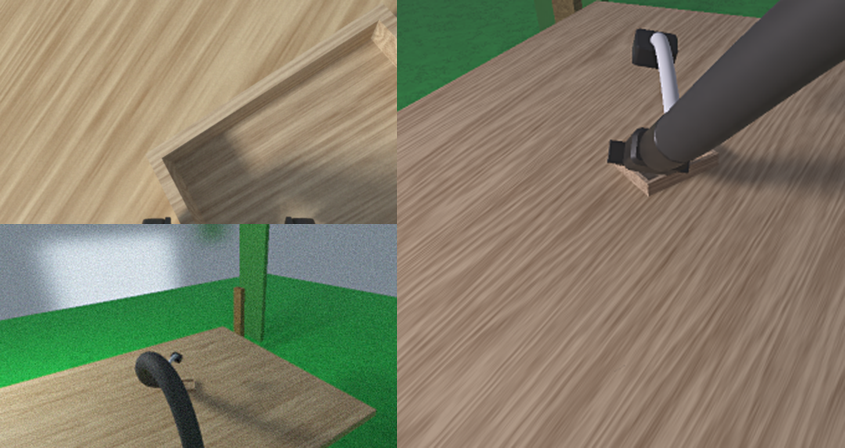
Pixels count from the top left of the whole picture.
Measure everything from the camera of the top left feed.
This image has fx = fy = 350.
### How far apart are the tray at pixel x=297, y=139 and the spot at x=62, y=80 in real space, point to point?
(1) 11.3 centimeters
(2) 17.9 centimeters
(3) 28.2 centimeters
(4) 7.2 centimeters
1

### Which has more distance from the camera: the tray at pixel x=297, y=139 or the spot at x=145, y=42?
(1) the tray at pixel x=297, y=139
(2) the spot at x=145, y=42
2

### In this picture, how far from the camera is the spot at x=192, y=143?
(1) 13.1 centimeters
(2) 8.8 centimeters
1

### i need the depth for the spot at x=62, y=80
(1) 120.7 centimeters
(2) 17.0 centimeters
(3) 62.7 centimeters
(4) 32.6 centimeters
2

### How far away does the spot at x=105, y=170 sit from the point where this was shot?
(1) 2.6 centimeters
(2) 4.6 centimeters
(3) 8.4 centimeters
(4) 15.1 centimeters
4

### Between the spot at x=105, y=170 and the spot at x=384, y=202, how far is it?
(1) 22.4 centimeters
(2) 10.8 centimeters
2

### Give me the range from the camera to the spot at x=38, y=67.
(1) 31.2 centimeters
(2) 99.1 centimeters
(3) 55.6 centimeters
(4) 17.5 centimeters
4

